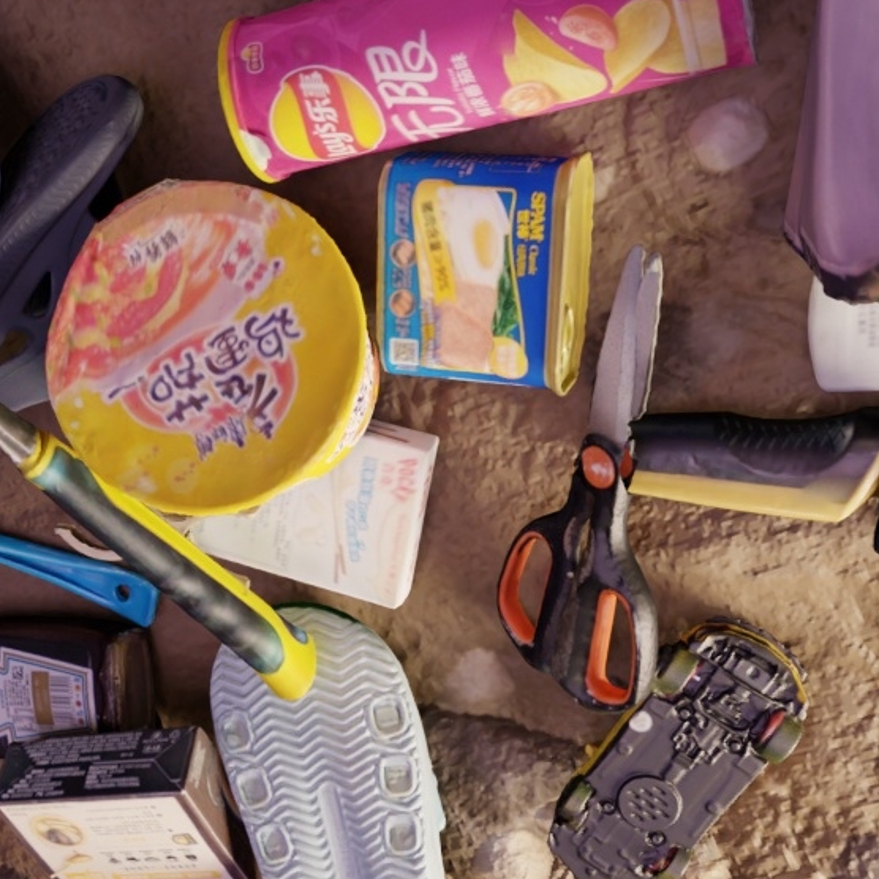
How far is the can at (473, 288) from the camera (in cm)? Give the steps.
Endpoints: (485, 154), (485, 382)
Actual size ≈ 10.0 cm
Size in pixels = 382 - 154 = 228 px
Focal length ≈ 1450 px
Depth = focal length · actual size / size in pixels = 1450 · 10.0 / 228 = 63.6 cm
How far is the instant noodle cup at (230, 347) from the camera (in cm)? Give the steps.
Endpoints: (208, 180), (208, 517)
Actual size ≈ 14.9 cm
Size in pixels = 517 - 180 = 337 px
Depth = focal length · actual size / size in pixels = 1450 · 14.9 / 337 = 64.1 cm
